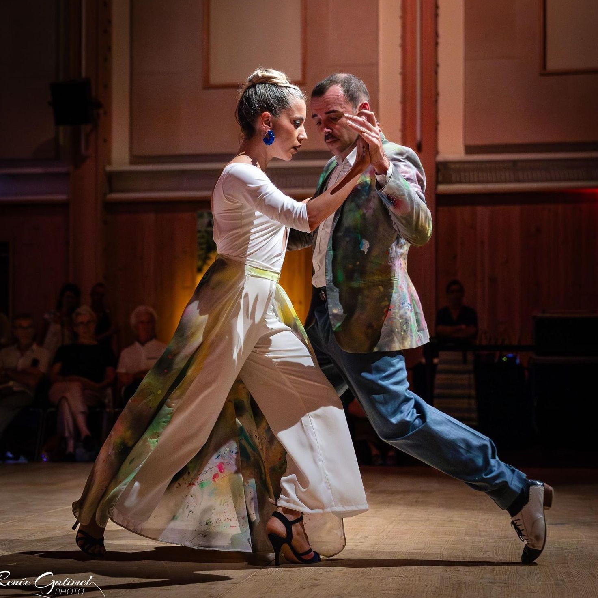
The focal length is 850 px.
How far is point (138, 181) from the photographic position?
29.4 feet

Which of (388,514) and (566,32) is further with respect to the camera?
(566,32)

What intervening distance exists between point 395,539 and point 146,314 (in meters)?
4.09

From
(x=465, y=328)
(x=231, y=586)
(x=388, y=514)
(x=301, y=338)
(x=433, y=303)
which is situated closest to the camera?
(x=231, y=586)

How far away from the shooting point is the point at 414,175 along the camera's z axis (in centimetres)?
263

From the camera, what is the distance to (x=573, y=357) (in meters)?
6.57

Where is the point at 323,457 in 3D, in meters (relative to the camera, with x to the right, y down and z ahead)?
(0.07, 0.47, 2.52)

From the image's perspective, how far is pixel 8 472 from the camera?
5.12 m

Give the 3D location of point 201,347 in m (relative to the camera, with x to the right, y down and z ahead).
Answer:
(-0.30, 0.15, 2.57)

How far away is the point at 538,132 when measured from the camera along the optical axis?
8285 mm

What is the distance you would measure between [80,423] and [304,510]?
12.6ft

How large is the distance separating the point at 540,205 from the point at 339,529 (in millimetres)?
6295

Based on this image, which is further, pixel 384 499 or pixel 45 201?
pixel 45 201

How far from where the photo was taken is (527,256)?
8362 millimetres

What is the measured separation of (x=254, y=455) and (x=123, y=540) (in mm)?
635

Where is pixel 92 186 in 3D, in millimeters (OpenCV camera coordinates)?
(-2160, -1179, 8929)

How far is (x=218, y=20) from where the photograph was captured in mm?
8775

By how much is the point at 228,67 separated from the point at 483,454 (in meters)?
6.98

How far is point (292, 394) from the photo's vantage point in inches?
101

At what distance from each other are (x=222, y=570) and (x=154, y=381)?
59 centimetres

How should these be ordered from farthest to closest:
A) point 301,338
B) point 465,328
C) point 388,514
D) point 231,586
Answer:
point 465,328 → point 388,514 → point 301,338 → point 231,586

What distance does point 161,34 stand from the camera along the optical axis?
892 cm

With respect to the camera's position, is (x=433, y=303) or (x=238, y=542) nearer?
(x=238, y=542)
